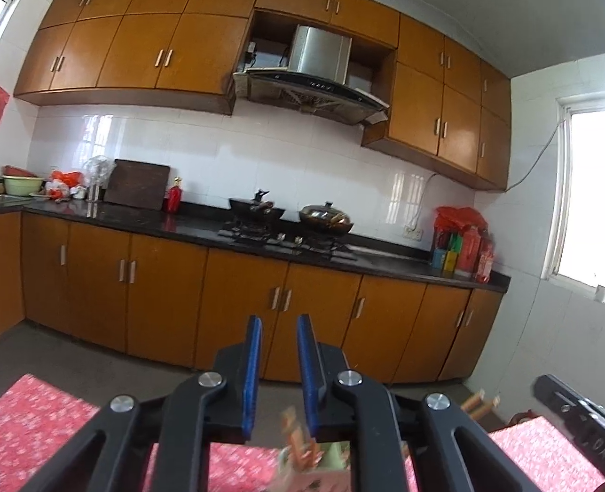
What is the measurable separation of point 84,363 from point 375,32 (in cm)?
252.0

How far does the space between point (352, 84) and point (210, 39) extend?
1017 millimetres

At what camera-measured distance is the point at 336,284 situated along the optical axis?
4.568ft

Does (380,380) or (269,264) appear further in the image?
(380,380)

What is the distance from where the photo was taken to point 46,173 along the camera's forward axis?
1.467 meters

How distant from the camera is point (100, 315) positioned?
1.197 metres

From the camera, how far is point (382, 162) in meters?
1.929

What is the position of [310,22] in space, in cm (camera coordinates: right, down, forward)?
(7.8, -132.5, 134.5)

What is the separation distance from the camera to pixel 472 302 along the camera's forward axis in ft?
5.227

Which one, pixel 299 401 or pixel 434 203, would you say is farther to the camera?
pixel 434 203

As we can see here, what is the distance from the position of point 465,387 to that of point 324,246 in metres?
1.547

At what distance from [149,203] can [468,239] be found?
210.8 centimetres

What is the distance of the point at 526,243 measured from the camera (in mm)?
1544

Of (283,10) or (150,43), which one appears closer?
(150,43)

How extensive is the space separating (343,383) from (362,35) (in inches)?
74.86

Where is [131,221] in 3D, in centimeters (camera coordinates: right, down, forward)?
(-82.5, -12.2, 122.3)

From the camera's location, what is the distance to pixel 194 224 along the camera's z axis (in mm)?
1468

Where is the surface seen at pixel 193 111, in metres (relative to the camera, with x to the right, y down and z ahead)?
(-0.691, -0.882, 1.638)

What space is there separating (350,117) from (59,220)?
1.776 meters

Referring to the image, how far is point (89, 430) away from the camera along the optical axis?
0.150 feet

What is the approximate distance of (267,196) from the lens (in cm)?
181.8
